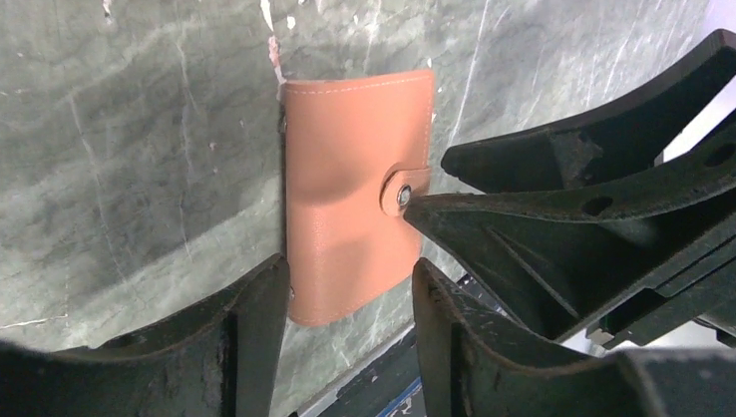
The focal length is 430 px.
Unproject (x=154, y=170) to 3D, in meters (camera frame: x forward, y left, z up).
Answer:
(0.140, 0.070, 0.013)

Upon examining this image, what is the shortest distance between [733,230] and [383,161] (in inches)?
4.68

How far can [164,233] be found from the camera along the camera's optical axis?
0.491ft

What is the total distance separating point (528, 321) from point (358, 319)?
10.6cm

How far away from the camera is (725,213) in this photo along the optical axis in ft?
0.37

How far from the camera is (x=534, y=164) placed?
0.650 ft

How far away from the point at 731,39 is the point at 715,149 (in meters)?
0.07

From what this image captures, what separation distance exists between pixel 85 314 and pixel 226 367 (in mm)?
90

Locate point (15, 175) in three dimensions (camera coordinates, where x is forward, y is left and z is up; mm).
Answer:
(115, 95, 9)

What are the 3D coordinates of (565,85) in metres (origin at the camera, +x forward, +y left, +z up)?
(0.324, -0.149, 0.093)

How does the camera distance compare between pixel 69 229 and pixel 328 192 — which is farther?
pixel 328 192

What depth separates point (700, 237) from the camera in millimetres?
118

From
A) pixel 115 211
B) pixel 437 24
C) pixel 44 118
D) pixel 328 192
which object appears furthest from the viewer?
pixel 437 24

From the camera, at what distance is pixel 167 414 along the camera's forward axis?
5.8 cm

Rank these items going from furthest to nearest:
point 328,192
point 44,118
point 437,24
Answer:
1. point 437,24
2. point 328,192
3. point 44,118

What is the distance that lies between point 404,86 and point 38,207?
0.13 meters

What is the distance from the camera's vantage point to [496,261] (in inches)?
6.87

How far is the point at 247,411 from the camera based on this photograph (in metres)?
0.10

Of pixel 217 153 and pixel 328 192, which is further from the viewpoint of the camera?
pixel 328 192

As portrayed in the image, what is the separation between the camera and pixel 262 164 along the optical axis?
16.7cm

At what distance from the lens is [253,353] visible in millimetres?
99

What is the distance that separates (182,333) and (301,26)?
0.393 ft
